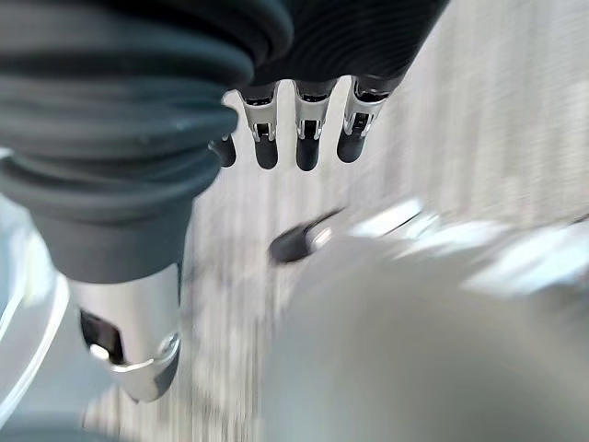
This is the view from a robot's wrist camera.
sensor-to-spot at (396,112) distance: 53.9 cm.
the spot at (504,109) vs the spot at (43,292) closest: The spot at (43,292).
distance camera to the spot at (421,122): 53.3 cm.
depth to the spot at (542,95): 49.4 cm.
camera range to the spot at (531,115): 49.9 cm.
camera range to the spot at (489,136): 51.4 cm.
